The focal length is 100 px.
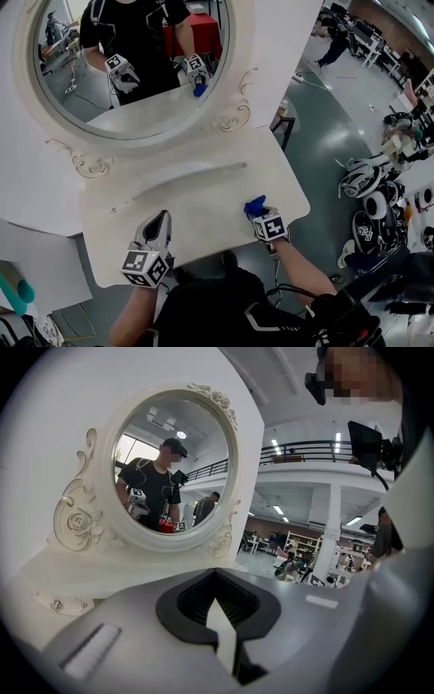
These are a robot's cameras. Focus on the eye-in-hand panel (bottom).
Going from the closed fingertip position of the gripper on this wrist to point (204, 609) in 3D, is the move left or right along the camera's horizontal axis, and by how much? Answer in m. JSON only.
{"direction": "left", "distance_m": 0.018}

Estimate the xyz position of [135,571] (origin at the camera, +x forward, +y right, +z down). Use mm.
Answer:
(227, -219, 148)

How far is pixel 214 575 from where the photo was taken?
0.317ft

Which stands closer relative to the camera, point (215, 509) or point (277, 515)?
point (215, 509)

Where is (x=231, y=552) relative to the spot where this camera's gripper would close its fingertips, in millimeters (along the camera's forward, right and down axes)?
(503, 102, 152)

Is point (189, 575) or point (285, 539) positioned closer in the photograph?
point (189, 575)

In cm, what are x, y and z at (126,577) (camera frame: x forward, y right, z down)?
(18.5, -21.5, 14.3)

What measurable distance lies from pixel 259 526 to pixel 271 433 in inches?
176.62

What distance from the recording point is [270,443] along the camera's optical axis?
12.030ft

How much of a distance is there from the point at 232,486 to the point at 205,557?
1.140 ft

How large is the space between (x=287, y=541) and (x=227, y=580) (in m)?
6.054

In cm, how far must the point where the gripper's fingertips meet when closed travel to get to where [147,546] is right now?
24.8

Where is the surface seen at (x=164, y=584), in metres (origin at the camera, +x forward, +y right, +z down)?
(0.069, -0.040, 0.052)

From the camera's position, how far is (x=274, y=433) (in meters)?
3.234

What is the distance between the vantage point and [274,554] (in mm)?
4931

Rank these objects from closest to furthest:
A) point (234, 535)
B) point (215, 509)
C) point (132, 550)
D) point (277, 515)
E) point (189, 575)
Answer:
point (189, 575) < point (132, 550) < point (215, 509) < point (234, 535) < point (277, 515)

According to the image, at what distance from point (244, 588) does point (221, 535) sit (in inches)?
15.71

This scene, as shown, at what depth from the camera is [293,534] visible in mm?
4520

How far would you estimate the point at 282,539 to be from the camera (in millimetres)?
4824

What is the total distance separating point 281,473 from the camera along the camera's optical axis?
212.5 centimetres

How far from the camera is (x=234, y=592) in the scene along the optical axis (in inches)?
2.86

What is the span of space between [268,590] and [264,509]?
503.8 centimetres

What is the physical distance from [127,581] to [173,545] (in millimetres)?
166

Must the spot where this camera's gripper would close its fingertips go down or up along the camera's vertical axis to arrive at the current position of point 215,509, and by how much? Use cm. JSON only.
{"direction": "up", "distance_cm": 9.7}

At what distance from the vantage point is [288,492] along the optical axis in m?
2.771

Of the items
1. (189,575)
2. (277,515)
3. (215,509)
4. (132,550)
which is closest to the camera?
(189,575)

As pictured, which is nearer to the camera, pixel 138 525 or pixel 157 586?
pixel 157 586
